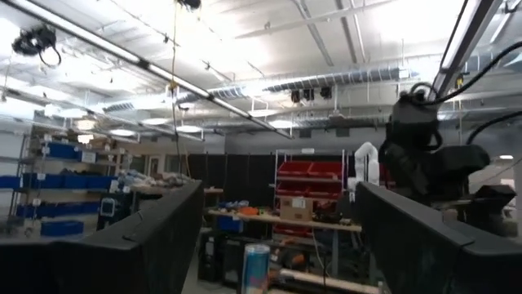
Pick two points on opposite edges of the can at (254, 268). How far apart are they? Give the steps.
Physical size ≈ 5.1 cm
Edge pixels: (243, 268), (268, 269)
Size in pixels = √((268 - 243)² + (269 - 268)²) = 25 px
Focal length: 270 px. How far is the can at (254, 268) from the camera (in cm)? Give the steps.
Distance from the camera = focal length · physical size / size in pixels = 270 · 5.1 / 25 = 55.1 cm
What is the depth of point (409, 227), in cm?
7.8
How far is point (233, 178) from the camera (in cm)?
465.8
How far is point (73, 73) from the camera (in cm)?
430.2
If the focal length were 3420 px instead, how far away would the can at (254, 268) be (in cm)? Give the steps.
Distance from the camera = focal length · physical size / size in pixels = 3420 · 5.1 / 25 = 697.7 cm
